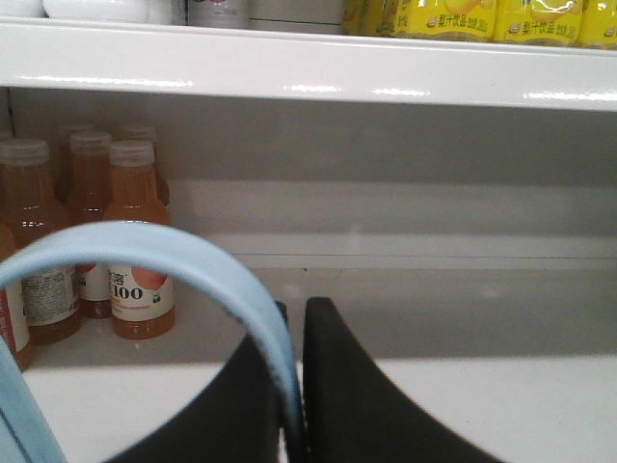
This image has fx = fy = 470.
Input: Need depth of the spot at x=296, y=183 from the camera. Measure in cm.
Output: about 62.3cm
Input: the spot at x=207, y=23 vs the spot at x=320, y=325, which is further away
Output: the spot at x=207, y=23
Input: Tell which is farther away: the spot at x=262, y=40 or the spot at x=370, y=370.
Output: the spot at x=262, y=40
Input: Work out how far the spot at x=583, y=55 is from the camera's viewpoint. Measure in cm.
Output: about 24.6cm
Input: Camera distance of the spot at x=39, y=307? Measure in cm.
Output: about 45.6cm
